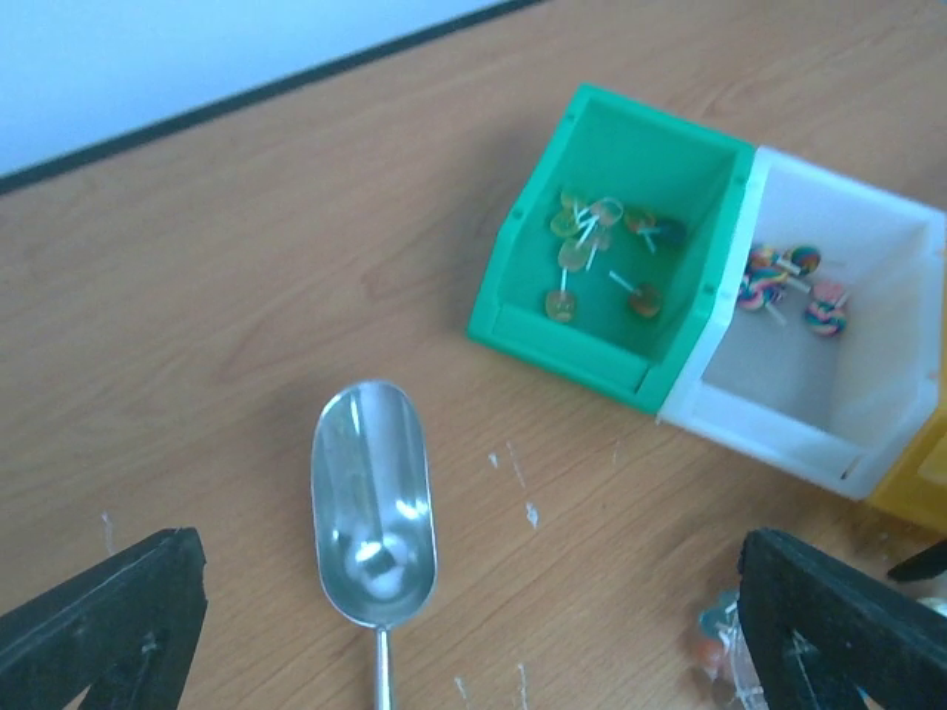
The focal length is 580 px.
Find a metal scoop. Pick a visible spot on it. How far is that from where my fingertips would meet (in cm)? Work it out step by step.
Where the fingertips would meet: pixel (472, 566), depth ≈ 9.5 cm
Metal scoop: pixel (376, 548), depth ≈ 29.7 cm
Ahead = object depth - fingertip depth = 29.7 - 9.5 = 20.2 cm
Right of the fingertips ≈ -4.8 cm
Down from the fingertips ≈ 6.3 cm
Distance = √(ahead² + right² + down²) = √(20.2² + (-4.8)² + 6.3²) = 21.7 cm
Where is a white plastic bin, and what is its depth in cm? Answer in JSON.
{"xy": [826, 410], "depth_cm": 37.0}
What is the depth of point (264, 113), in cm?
45.1
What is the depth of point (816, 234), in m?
0.389
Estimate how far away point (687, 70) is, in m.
0.517
